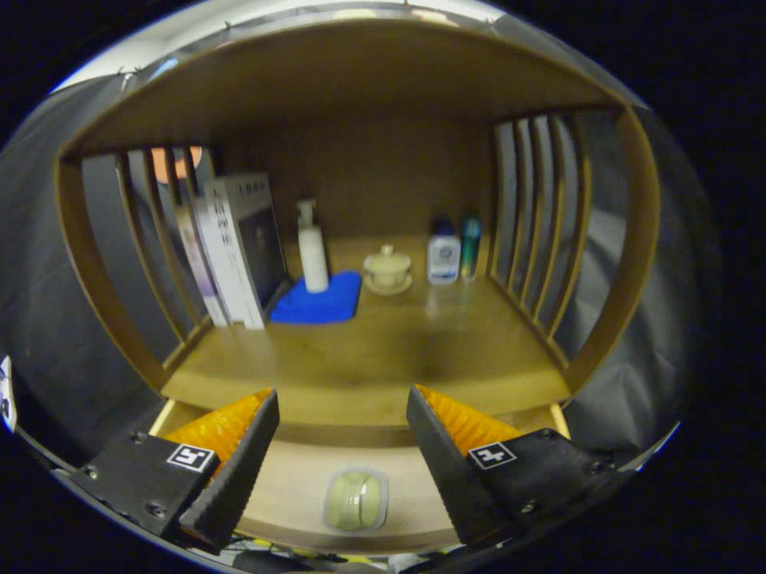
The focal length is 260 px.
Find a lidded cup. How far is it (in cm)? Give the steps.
Pixel: (387, 269)
Opposite edges: (362, 270), (411, 270)
Size in pixels = 411 − 362 = 49 px
Physical size ≈ 8.6 cm
Distance = focal length × physical size / size in pixels = 260 × 8.6 / 49 = 45.6 cm
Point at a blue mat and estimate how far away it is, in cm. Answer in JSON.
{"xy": [319, 300], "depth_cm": 45.7}
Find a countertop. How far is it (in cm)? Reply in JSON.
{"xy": [371, 359], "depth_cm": 33.0}
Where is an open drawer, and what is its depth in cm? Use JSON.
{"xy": [299, 487], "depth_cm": 25.9}
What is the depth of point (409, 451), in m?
0.30
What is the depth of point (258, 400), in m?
0.13
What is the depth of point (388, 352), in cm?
33.9
